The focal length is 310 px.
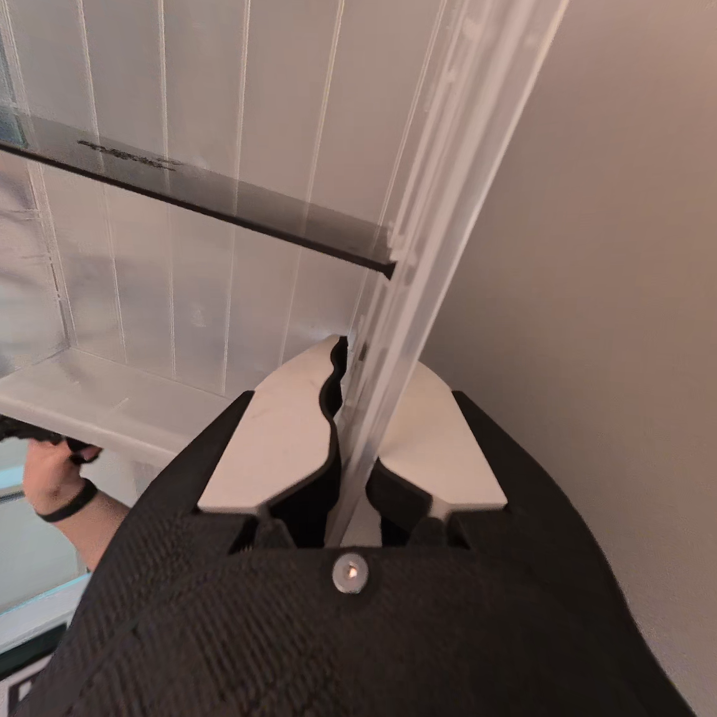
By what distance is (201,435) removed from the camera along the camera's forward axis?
0.262ft

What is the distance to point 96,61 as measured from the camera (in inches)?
5.61

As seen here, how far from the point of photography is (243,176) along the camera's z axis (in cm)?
15.5

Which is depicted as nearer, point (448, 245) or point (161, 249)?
point (448, 245)

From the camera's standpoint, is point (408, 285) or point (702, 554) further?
point (702, 554)

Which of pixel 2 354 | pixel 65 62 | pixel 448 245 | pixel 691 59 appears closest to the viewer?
pixel 448 245

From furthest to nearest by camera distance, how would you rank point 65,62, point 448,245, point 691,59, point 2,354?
point 2,354 → point 65,62 → point 691,59 → point 448,245

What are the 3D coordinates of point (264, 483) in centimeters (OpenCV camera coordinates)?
(-2.1, 2.8, 6.8)

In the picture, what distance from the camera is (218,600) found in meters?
0.047

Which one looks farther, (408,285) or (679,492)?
(679,492)

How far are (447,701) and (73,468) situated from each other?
20.36 inches

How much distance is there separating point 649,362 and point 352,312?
0.133m

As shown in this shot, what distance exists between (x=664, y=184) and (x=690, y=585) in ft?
0.500

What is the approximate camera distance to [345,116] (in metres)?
0.139

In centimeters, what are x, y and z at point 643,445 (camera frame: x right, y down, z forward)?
(11.5, 3.5, 12.6)

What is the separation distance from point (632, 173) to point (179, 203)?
0.205m

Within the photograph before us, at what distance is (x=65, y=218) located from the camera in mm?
176

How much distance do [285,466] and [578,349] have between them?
5.34 inches

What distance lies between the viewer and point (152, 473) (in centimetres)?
54.2

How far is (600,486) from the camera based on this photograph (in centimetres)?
13.7

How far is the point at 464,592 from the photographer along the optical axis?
0.048 m

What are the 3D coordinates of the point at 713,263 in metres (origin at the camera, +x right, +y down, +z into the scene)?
(0.124, -0.033, 0.110)

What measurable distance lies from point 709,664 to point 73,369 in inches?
14.04
